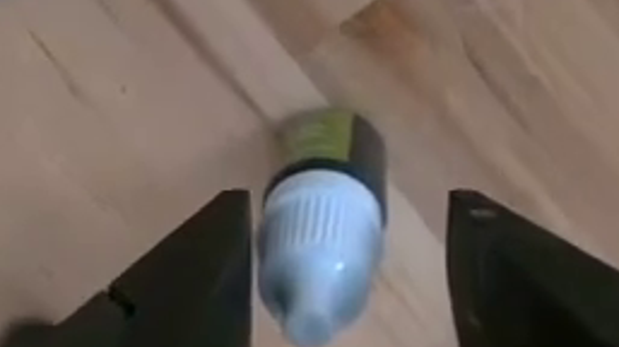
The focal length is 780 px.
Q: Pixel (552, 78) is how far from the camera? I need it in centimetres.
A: 12.7 cm.
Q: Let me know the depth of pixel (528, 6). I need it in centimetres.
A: 12.2 cm.
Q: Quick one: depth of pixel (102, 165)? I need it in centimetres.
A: 14.0 cm.
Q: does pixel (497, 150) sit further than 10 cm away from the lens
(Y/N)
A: Y.
